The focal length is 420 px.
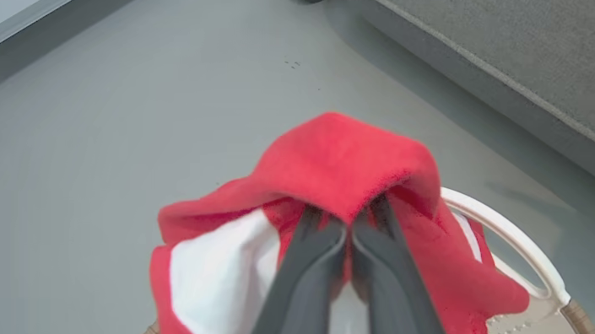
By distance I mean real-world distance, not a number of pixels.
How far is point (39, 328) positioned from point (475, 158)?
48.4 centimetres

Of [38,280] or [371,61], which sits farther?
[371,61]

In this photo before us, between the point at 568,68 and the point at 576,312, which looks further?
the point at 568,68

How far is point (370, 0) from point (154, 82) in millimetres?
288

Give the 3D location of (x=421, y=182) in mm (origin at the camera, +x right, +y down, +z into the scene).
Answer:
(30, 4, 97)

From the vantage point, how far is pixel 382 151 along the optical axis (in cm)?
9.1

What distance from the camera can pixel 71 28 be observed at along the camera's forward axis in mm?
599

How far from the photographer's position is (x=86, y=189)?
1.575 feet

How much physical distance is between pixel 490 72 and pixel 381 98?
155 millimetres

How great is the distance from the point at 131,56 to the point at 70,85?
8.4 cm

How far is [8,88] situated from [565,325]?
0.65 m

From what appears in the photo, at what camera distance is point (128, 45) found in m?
0.58

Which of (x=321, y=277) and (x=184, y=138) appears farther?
(x=184, y=138)

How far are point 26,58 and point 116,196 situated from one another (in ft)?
0.87

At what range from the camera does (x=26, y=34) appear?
0.60 m

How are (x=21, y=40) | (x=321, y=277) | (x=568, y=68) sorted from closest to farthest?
1. (x=321, y=277)
2. (x=568, y=68)
3. (x=21, y=40)

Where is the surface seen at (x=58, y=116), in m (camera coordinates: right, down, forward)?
(-0.291, -0.062, 0.529)

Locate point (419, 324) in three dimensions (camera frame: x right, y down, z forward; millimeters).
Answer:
(19, 25, 64)

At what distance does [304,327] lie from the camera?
6.7 centimetres

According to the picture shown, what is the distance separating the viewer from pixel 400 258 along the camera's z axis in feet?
0.24

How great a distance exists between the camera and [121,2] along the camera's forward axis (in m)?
0.62

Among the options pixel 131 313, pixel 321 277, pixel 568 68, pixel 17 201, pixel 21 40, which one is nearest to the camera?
pixel 321 277

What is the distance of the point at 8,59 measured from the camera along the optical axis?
1.904 ft
